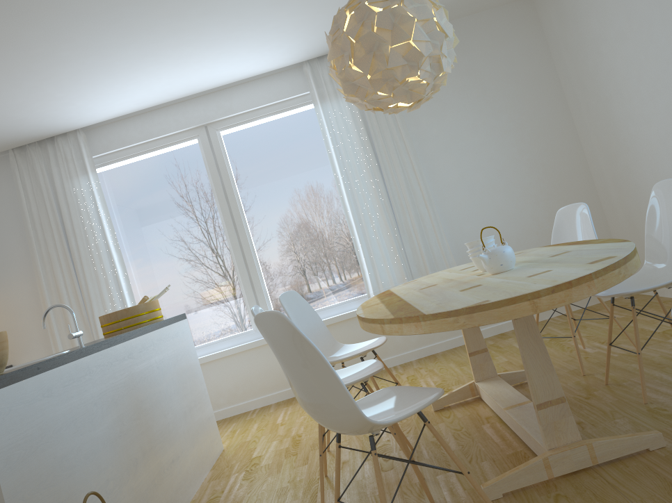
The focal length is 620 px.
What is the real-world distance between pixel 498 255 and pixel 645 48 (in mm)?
2187

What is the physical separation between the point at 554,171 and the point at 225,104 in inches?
114

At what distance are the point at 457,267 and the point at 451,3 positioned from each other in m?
2.31

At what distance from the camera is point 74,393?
2422 millimetres

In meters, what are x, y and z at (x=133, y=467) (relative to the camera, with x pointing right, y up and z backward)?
(-0.89, -0.94, -2.75)

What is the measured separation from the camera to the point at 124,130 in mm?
5299

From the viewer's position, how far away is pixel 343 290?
5.35 metres

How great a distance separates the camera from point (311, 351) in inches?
73.4

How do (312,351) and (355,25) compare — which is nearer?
(312,351)

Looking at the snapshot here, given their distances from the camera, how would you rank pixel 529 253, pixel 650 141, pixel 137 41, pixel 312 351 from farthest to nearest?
pixel 650 141 > pixel 137 41 > pixel 529 253 > pixel 312 351

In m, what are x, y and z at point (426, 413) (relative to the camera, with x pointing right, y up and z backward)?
(0.52, -0.93, -3.60)

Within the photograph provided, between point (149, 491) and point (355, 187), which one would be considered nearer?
point (149, 491)

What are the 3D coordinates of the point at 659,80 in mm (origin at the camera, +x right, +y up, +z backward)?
(2051, 1085, -3829)

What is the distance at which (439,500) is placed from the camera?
2396 millimetres

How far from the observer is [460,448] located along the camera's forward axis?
9.41ft

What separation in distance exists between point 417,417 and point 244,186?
268 cm

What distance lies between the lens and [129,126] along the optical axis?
5.30 m

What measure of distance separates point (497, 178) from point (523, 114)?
0.60 metres

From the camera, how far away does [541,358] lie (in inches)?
90.5

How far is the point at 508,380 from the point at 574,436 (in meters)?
1.28

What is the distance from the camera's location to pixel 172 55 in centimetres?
426

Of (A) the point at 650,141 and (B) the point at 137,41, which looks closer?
(B) the point at 137,41

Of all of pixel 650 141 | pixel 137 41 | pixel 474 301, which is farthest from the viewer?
pixel 650 141
